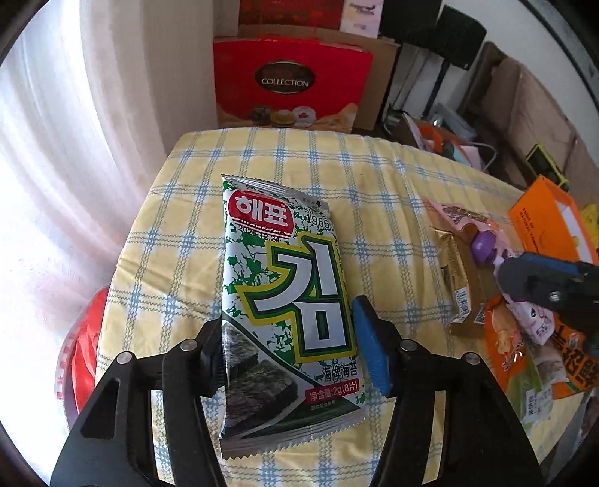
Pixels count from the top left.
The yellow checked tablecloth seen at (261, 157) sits 19.2 centimeters from the camera.
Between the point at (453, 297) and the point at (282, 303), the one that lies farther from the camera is the point at (453, 297).
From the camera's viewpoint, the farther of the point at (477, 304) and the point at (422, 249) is the point at (422, 249).
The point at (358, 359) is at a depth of 9.9 centimeters.
